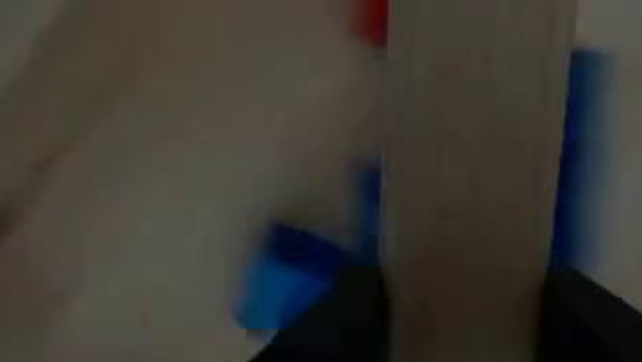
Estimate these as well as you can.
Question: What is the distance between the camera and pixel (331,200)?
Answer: The depth is 19.6 cm.

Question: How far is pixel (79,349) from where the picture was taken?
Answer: It's 21.2 cm away.

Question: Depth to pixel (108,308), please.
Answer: The camera is 20.8 cm from pixel (108,308).

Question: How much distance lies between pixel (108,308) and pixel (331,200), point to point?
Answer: About 7.8 cm apart.

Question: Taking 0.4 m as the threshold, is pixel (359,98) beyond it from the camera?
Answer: nope

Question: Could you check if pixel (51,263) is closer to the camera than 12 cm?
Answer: nope

